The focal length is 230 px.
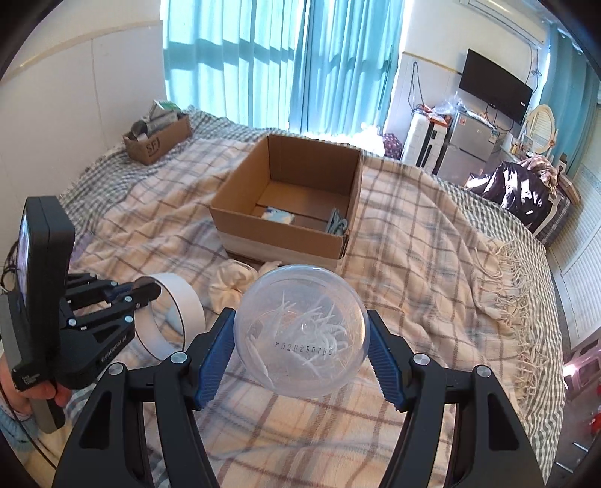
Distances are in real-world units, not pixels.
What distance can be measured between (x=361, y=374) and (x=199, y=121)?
2.966 ft

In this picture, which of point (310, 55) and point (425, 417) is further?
point (310, 55)

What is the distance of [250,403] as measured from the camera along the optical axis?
17.6 centimetres

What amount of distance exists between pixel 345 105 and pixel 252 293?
240.7 cm

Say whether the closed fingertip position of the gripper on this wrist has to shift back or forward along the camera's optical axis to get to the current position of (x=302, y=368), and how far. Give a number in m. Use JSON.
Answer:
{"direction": "back", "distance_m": 0.041}

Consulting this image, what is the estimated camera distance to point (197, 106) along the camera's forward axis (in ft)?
3.205

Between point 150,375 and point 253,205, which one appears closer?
point 150,375

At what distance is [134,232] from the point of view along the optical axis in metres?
0.363

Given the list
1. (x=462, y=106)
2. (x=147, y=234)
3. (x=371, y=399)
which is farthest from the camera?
(x=462, y=106)

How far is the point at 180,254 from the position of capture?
358 millimetres

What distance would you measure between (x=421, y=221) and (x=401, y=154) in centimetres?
172.3

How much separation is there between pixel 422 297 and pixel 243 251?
277mm

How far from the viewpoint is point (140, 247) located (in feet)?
1.090

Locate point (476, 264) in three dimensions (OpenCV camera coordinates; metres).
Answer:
(0.333, 0.024, 0.345)

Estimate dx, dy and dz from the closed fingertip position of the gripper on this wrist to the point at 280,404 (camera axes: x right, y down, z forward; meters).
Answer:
(-0.019, 0.101, 0.048)

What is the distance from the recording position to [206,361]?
7.1 centimetres

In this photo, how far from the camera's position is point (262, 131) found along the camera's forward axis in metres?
0.683

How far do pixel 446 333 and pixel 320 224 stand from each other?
27.3 cm

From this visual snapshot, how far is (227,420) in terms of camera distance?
15.9 centimetres

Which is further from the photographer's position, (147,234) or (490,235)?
(490,235)

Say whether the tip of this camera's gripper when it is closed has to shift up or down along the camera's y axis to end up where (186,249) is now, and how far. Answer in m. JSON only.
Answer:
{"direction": "up", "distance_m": 0.042}

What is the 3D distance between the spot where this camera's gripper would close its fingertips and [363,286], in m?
0.216

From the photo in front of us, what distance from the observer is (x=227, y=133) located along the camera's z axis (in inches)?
25.20

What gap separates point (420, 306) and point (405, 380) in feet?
0.928

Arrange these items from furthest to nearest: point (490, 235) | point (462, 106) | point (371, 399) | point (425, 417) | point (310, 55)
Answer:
point (310, 55), point (462, 106), point (490, 235), point (371, 399), point (425, 417)

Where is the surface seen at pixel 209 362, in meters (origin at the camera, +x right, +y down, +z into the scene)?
(-0.033, 0.040, 0.072)

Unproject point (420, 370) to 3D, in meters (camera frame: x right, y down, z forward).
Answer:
(0.041, 0.041, 0.065)
